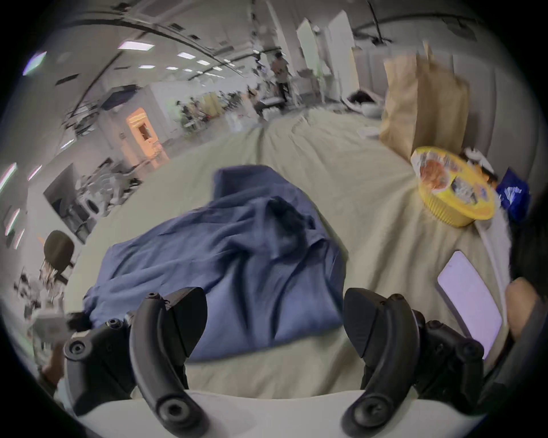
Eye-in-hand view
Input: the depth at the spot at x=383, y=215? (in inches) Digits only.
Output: 8
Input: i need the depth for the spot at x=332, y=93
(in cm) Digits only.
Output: 285
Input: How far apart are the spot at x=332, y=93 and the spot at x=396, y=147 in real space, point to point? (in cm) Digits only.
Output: 386
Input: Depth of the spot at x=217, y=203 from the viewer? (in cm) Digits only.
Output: 29
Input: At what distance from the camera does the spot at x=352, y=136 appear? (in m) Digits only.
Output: 0.41
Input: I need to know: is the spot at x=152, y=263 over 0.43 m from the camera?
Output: no
